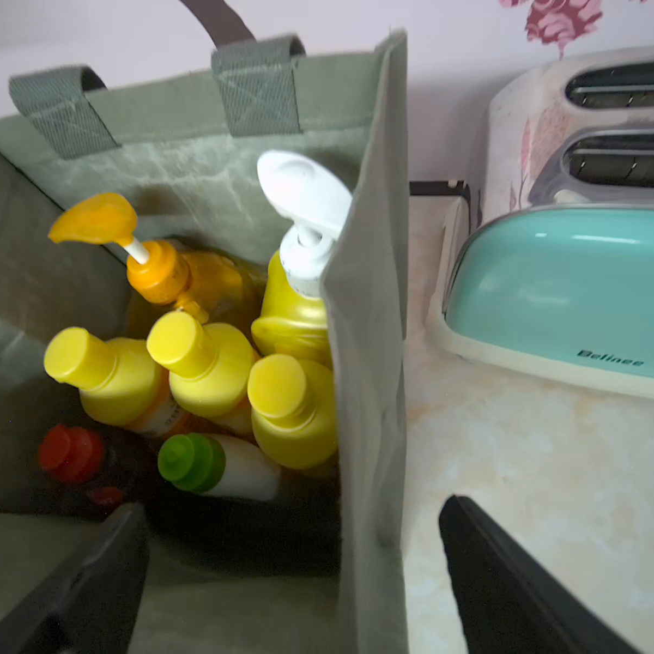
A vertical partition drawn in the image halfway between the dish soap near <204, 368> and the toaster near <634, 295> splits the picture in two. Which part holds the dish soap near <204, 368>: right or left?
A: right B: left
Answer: B
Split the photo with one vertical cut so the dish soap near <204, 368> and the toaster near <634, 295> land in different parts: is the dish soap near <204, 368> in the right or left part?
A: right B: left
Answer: B
